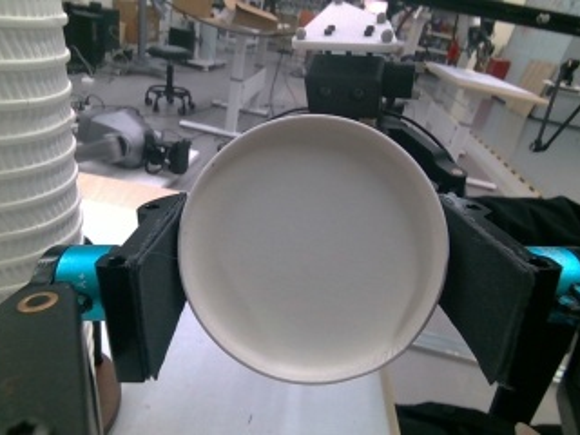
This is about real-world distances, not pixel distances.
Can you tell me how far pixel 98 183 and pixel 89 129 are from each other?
1.61m

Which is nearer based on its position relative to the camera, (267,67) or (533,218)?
(533,218)

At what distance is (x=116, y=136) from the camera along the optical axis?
1889 millimetres

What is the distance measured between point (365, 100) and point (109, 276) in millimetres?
177

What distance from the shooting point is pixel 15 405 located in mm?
46

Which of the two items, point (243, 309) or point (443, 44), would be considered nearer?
point (243, 309)

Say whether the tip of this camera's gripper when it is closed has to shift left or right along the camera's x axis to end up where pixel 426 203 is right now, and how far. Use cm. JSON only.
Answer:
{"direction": "right", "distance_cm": 2.5}

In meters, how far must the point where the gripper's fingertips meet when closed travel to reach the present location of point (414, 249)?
0.04

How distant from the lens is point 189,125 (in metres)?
2.85

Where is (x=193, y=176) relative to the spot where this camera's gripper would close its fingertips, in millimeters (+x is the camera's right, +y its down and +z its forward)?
(-532, -229, 1999)

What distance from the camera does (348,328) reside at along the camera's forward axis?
0.09 m

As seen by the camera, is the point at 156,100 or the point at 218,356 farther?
the point at 156,100

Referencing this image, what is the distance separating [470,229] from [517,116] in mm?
3991

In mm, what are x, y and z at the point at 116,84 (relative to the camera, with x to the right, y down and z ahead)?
(-1497, -1151, 3321)

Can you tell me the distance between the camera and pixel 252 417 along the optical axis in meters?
0.31

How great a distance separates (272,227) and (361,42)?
0.14m

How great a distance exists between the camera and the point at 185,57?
9.634ft

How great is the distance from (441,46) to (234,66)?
1.90 m

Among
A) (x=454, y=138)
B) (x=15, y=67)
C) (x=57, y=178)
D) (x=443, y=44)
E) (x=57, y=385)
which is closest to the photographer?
(x=57, y=385)

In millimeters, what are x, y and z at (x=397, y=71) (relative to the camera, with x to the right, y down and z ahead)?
(56, -76, 208)

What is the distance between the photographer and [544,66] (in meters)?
3.22

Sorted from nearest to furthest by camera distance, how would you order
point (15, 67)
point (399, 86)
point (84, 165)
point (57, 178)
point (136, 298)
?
point (136, 298)
point (15, 67)
point (57, 178)
point (399, 86)
point (84, 165)

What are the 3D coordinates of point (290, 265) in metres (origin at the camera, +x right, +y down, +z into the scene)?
(0.000, 0.010, 0.086)

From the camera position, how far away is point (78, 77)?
10.716 ft

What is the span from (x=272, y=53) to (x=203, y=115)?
89.2 cm

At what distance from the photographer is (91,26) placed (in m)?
3.65

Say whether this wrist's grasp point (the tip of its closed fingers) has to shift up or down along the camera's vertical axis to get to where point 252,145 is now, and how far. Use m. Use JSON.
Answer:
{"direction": "up", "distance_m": 0.023}
